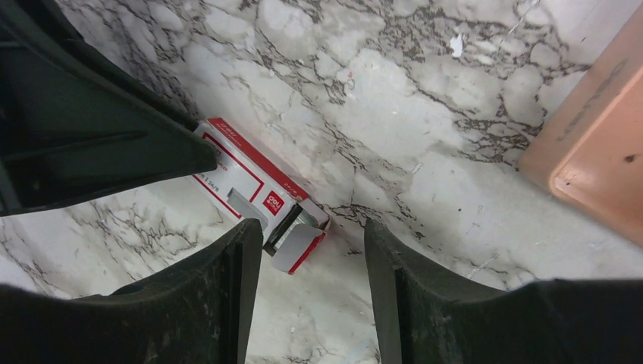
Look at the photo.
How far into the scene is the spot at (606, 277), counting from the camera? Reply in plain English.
Judging by eye, the spot at (606, 277) is 14.4 centimetres from the camera.

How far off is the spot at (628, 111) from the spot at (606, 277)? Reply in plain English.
The 3D distance between the spot at (606, 277) and the spot at (628, 111) comes to 7.2 centimetres.

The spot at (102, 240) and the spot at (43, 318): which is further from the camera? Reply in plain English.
As for the spot at (102, 240) and the spot at (43, 318), the farther away is the spot at (102, 240).

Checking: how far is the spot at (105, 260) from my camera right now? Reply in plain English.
Seen from the camera, the spot at (105, 260) lies at a depth of 24.3 centimetres.

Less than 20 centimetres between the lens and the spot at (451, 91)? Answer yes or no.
yes

